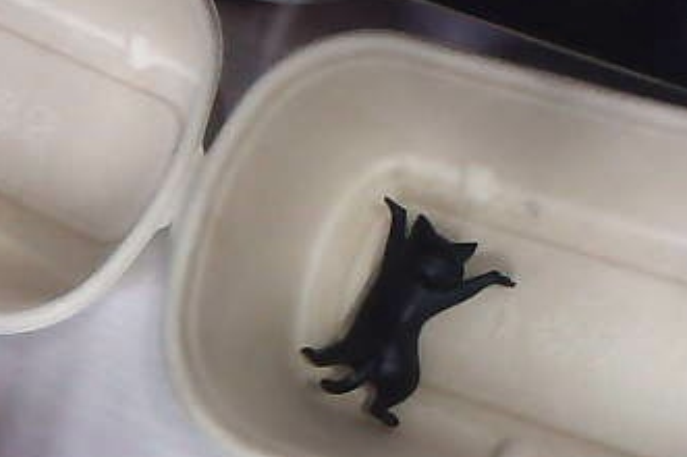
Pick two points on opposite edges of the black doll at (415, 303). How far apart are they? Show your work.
Physical size ≈ 4.8 cm
Edges: (367, 390), (451, 239)
Size in the image = √((451 − 367)² + (390 − 239)²) = 173 px
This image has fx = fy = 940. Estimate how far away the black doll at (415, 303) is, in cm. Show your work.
Distance from the camera = focal length × physical size / size in the image = 940 × 4.8 / 173 = 26.1 cm
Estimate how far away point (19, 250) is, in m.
0.293
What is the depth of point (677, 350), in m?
0.262
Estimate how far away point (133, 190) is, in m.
0.297
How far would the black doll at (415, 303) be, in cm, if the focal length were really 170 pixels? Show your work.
Distance from the camera = focal length × physical size / size in the image = 170 × 4.8 / 173 = 4.7 cm
